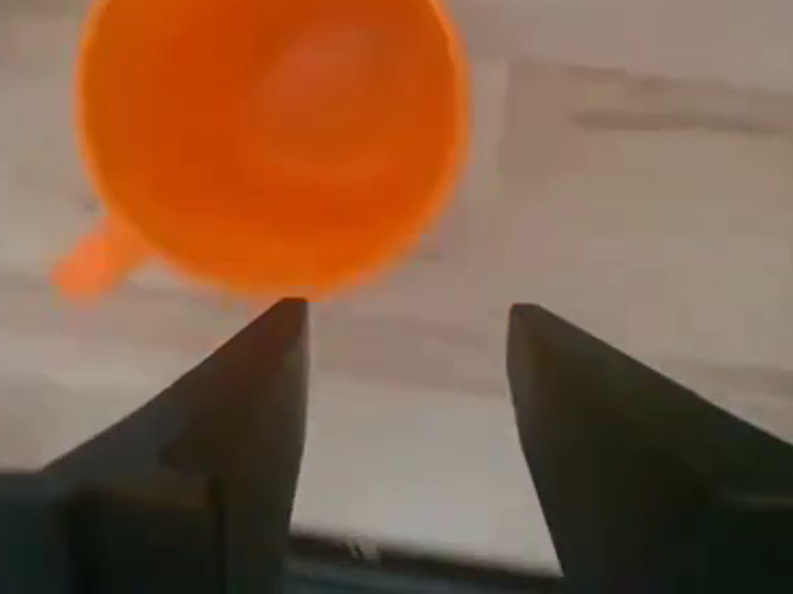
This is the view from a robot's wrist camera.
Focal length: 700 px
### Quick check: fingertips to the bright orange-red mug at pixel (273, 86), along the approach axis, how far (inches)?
4.8 inches

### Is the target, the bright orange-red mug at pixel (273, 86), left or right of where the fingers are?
Left

